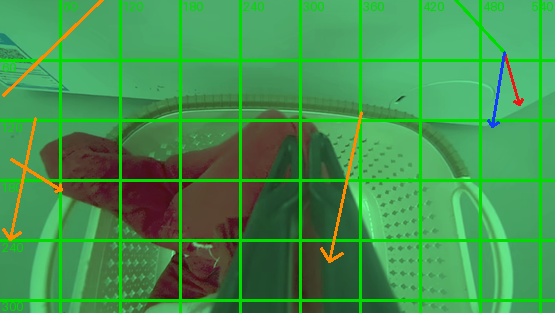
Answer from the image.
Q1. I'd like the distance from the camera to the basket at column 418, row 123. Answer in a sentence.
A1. Seen from the camera, the basket at column 418, row 123 lies at a depth of 0.271 meters.

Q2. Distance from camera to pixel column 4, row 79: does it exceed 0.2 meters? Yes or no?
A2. Yes

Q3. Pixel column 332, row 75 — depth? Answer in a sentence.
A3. From the look of it, pixel column 332, row 75 is 0.309 meters from the camera.

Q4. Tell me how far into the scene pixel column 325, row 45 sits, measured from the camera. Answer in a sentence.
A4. The distance from the camera to pixel column 325, row 45 is 0.263 meters.

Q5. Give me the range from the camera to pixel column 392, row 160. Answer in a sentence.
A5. Pixel column 392, row 160 is at a depth of 0.322 meters.

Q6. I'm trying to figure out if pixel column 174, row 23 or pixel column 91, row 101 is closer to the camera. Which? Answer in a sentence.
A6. When pixel column 174, row 23 and pixel column 91, row 101 are compared by distance to the camera, the closer is pixel column 174, row 23.

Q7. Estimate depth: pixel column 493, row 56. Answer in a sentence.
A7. From the lens, pixel column 493, row 56 is about 0.255 meters away.

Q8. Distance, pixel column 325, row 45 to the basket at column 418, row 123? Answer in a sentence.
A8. In the real scene, pixel column 325, row 45 and the basket at column 418, row 123 are separated by 0.108 meters, point to point.

